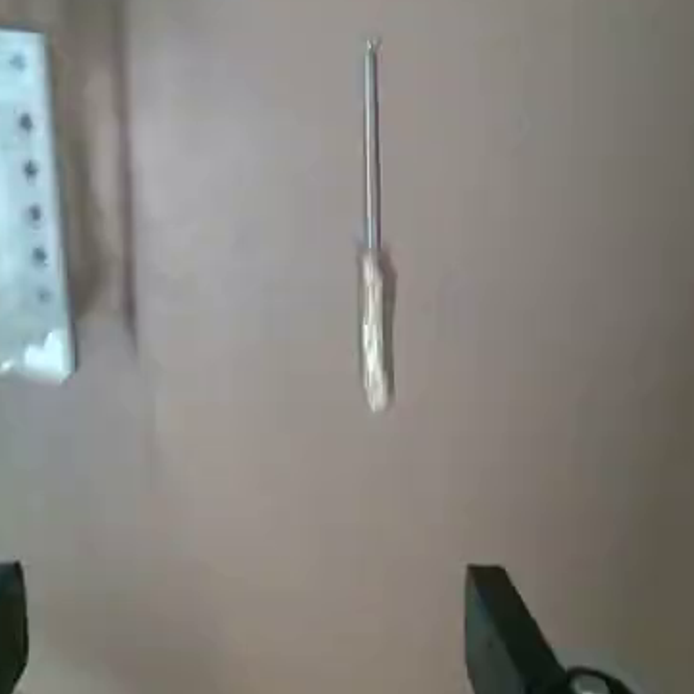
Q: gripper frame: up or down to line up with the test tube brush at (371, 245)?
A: Up
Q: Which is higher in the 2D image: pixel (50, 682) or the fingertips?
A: The fingertips
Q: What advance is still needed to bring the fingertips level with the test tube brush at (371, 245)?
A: Around 23.5 centimeters
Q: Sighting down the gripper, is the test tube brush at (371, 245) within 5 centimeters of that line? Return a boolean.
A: False
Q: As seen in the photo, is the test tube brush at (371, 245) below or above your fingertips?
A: Above
